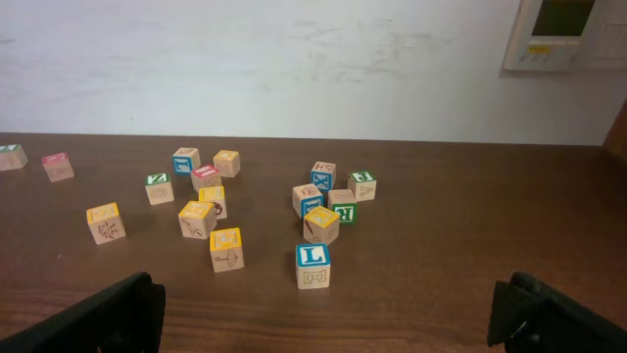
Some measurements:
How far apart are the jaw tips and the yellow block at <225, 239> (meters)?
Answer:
0.248 meters
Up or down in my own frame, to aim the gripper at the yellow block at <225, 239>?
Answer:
down
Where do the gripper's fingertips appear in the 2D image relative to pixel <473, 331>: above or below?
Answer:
above
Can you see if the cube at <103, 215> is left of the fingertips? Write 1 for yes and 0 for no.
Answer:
1
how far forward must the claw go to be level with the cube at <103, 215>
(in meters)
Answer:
0.234 meters
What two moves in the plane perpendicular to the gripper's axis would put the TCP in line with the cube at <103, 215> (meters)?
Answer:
left 0.237 meters, down 0.119 meters
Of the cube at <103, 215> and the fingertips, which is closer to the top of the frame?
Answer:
the cube at <103, 215>
